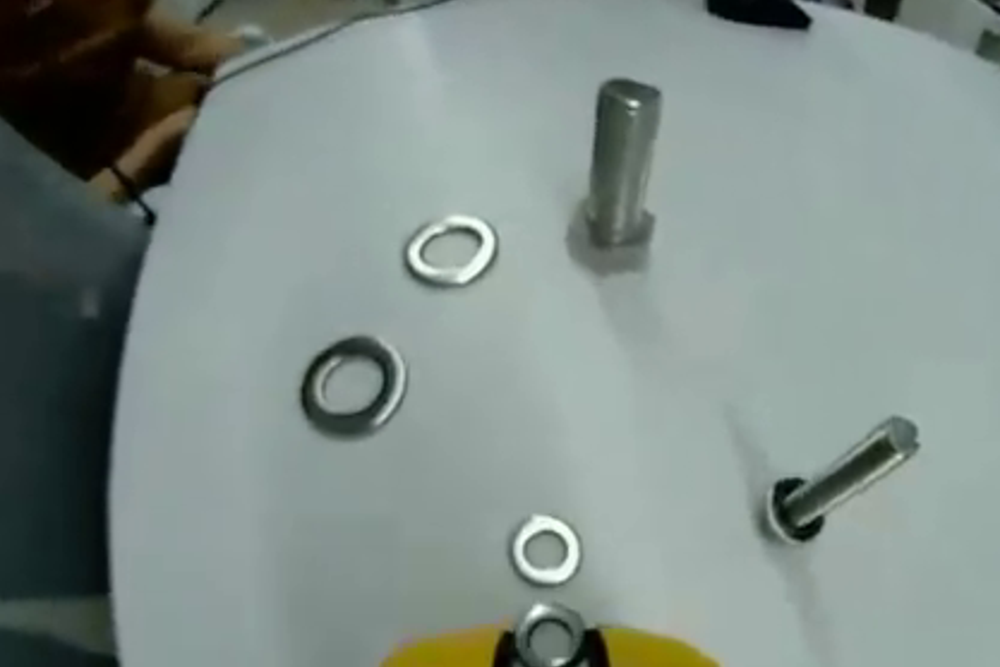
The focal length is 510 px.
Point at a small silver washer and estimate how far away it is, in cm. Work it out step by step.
Location: (543, 577)
Endpoints: (545, 517), (545, 586)
Apparent span = 586 - 517 = 69 px
Real span ≈ 1.9 cm
Distance = focal length * real span / apparent span = 510 * 1.9 / 69 = 14.0 cm
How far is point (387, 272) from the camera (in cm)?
18.1
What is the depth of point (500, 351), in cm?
16.3
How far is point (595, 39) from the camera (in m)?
0.280
